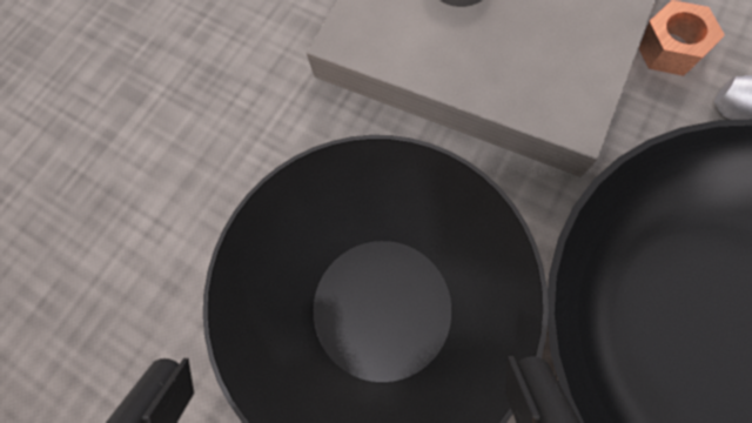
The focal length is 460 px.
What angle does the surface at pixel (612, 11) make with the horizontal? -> 0 degrees
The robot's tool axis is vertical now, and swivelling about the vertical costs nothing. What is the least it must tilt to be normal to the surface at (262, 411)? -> 84 degrees
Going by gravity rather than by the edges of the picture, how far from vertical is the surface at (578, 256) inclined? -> 43 degrees
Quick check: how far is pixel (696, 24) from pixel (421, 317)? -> 21 cm
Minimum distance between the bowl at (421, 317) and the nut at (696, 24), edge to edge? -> 14 cm
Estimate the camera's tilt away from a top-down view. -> 18 degrees
